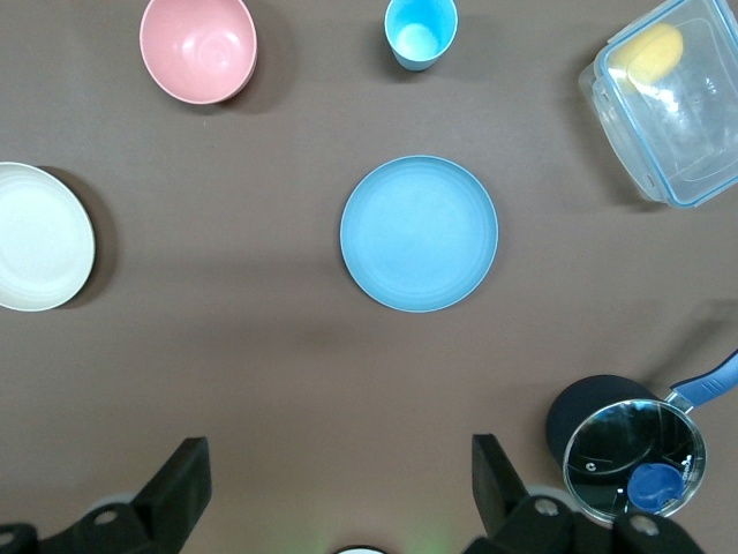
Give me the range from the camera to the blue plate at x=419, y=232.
That's 58.7 cm.
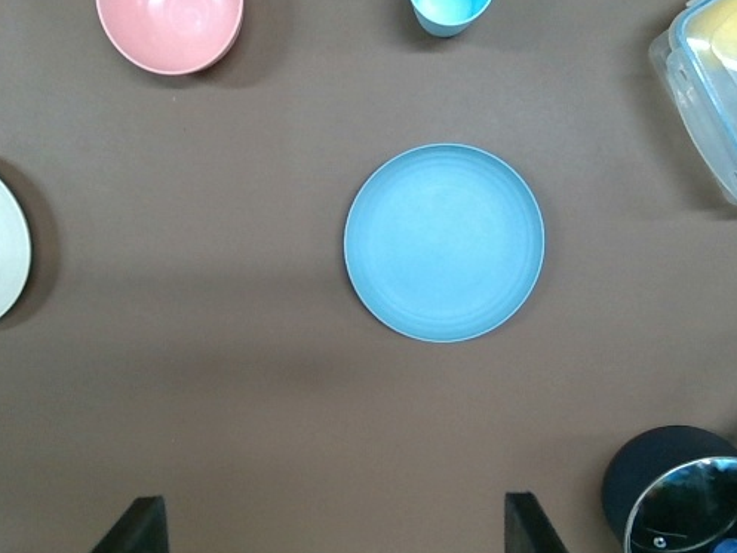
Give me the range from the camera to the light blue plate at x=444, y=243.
That's 59.6 cm.
